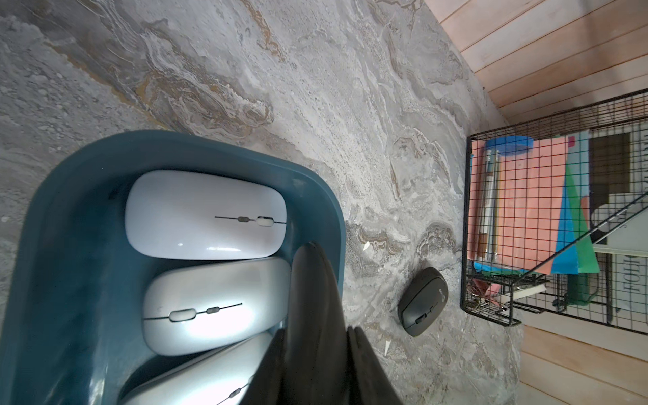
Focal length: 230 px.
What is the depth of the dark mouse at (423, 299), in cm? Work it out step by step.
Physical size ≈ 8.6 cm
Edge pixels: (403, 326), (442, 276)
Size in pixels = √((442 - 403)² + (326 - 276)²) = 63 px
Depth = focal length × physical size / size in pixels = 230 × 8.6 / 63 = 31.4 cm
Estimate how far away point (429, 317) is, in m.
0.306
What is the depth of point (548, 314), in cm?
58.0
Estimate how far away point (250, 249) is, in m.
0.177
